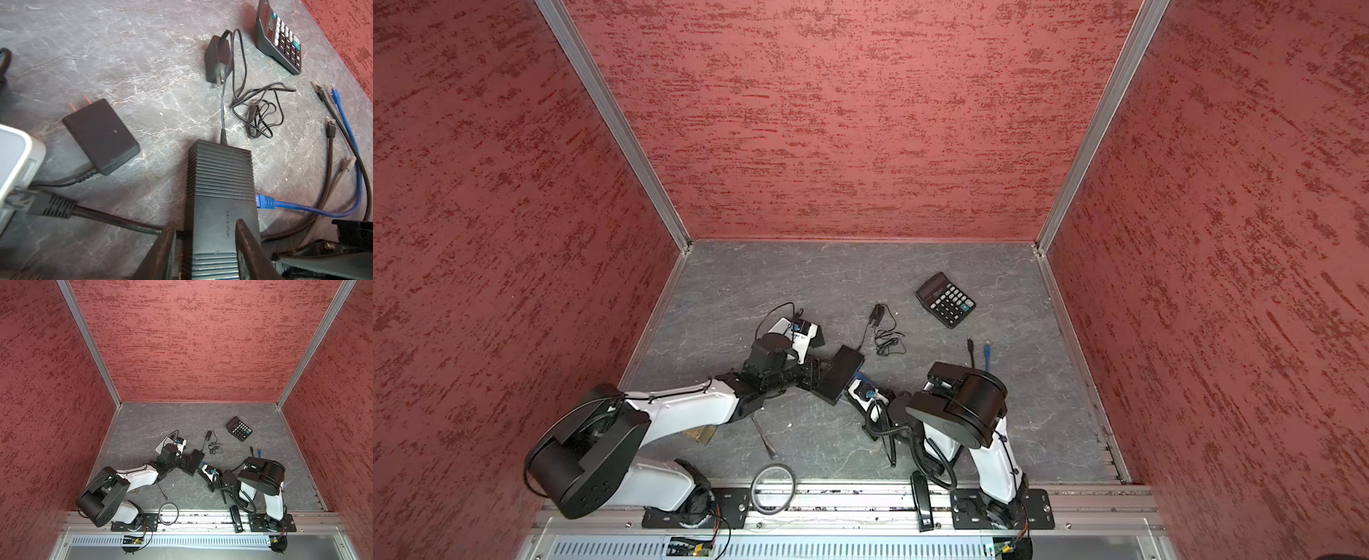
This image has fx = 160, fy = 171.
Operator: how far ahead of the gripper tips is the black power adapter near (101, 135) along its axis
(in m) Reply in plain English.
Robot: Roughly 0.052 m.
Operator: how far ahead of the gripper tips is the switch near (222, 193) along its axis
(in m) Reply in plain English.
Robot: Roughly 0.045 m.
Operator: which way to nudge the arm for the black power adapter near (101, 135), left or right
Reply in plain English.
Robot: It's left for the black power adapter near (101, 135).
Operator: Tell me the sideways distance I'd have to cover to line up with the switch near (222, 193). (in m) Reply in plain English.
Robot: Probably 0.016 m right.
